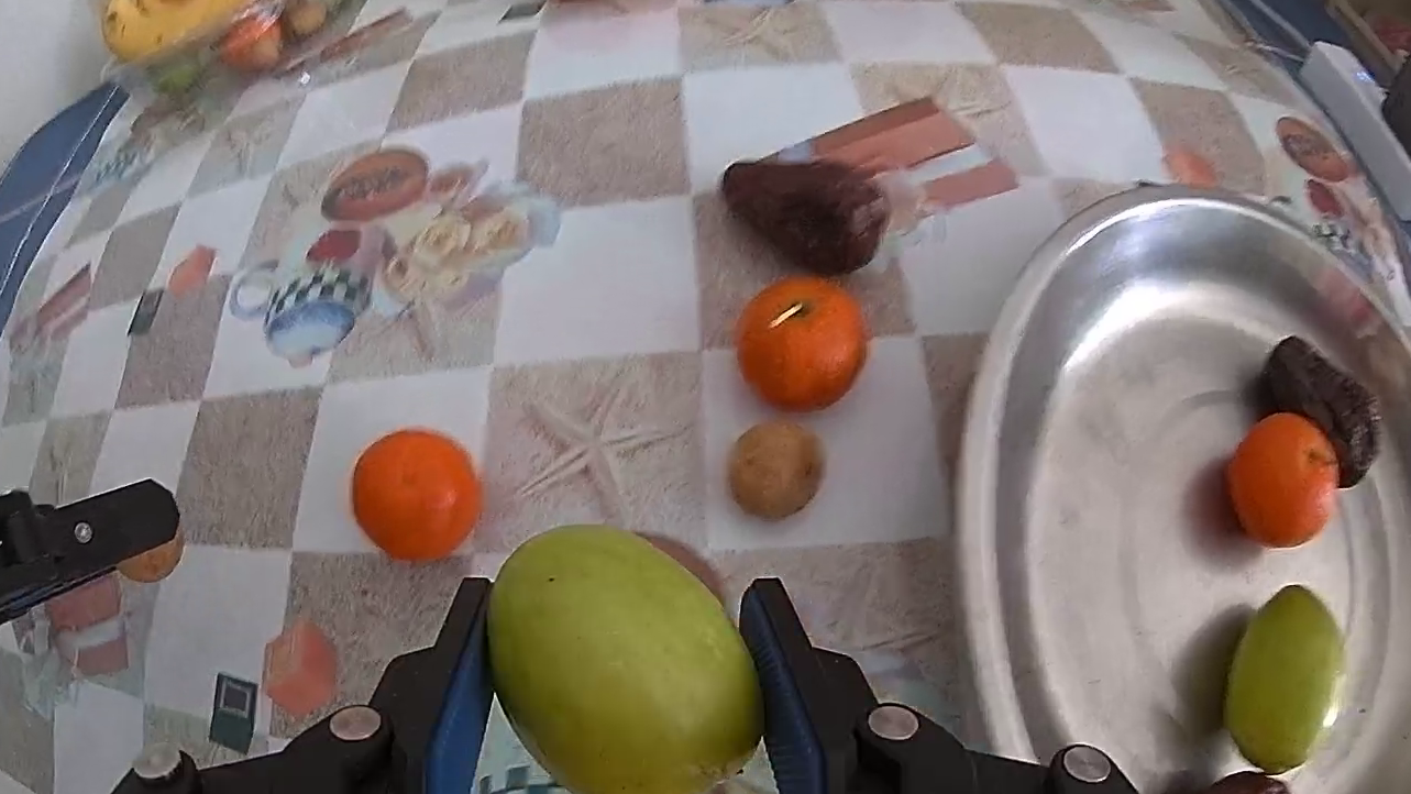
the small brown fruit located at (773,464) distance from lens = 0.16 m
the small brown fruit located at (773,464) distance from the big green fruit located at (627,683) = 0.08 m
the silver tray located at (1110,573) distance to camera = 0.14 m
